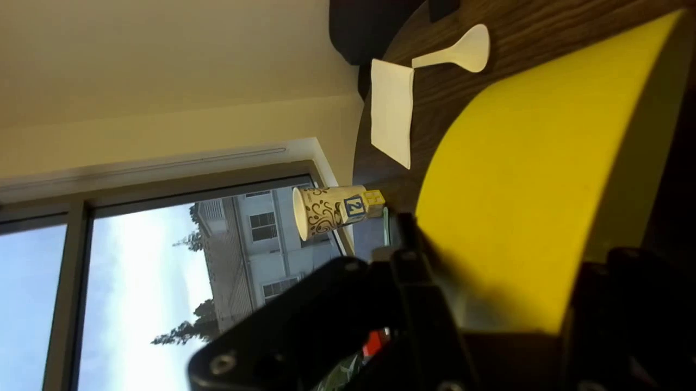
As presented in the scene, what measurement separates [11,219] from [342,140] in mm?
1271

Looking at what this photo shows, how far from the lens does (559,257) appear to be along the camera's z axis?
0.10 meters

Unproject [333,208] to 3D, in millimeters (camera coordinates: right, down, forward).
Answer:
(-28, 17, 623)

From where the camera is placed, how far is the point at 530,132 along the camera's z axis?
12.1 cm

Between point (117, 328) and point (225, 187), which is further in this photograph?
point (225, 187)

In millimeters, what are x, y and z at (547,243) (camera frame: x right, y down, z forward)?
(49, 12, 99)

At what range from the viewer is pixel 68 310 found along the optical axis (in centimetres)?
131.0

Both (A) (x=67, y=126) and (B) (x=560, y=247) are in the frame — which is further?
(A) (x=67, y=126)

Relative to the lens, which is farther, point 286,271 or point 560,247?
point 286,271

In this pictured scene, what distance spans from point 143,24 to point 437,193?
1.63 meters

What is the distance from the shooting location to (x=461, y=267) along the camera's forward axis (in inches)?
5.03

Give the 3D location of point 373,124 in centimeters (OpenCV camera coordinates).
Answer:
(3.3, -10.8, 59.6)

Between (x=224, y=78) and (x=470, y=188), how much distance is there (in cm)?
173.6

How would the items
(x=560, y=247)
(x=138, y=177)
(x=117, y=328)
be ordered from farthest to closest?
1. (x=138, y=177)
2. (x=117, y=328)
3. (x=560, y=247)

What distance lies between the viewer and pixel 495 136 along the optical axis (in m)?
0.13

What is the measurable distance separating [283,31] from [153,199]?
878 millimetres

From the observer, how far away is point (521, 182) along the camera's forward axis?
114 millimetres

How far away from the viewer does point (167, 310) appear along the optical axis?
4.780 feet

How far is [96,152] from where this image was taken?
1466 millimetres

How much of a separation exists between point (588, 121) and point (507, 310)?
5.4cm

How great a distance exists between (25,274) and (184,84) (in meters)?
0.89

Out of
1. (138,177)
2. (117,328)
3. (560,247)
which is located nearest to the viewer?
(560,247)

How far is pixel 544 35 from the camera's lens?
11.00 inches
